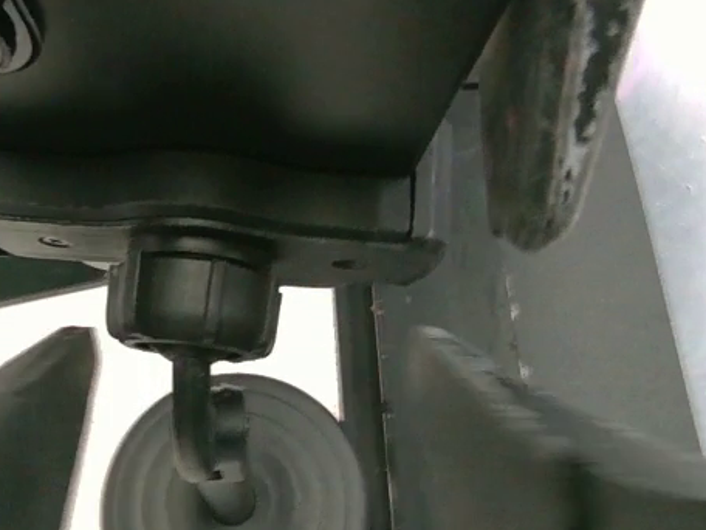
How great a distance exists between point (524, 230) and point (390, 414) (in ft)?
0.79

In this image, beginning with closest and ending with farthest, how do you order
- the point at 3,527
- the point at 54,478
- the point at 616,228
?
the point at 3,527
the point at 54,478
the point at 616,228

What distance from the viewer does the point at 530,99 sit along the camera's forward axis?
0.07 m

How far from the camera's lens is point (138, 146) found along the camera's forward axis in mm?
104

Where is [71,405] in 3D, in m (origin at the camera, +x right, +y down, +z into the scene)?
(-0.054, 0.027, 0.122)

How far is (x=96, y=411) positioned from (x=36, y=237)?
211 millimetres

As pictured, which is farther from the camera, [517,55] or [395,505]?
[395,505]

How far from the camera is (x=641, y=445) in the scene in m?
0.09

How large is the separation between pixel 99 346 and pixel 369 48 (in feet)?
0.90

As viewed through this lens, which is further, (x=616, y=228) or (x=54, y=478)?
(x=616, y=228)

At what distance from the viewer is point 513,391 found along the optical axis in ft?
0.35

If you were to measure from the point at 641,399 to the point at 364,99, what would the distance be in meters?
0.26

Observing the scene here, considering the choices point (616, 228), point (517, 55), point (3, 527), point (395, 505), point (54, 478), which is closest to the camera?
point (517, 55)

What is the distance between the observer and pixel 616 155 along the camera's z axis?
34.7cm

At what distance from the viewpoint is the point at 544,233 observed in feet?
0.24

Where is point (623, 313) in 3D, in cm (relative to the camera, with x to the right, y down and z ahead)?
(12.0, 2.2, 32.1)

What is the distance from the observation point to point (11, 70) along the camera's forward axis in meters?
0.08

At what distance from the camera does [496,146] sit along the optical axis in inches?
3.02

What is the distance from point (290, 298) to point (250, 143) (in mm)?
226

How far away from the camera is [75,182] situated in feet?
0.35

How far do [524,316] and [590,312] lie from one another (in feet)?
0.10

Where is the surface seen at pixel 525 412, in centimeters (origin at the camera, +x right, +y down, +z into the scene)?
(2.4, 2.1, 9.8)
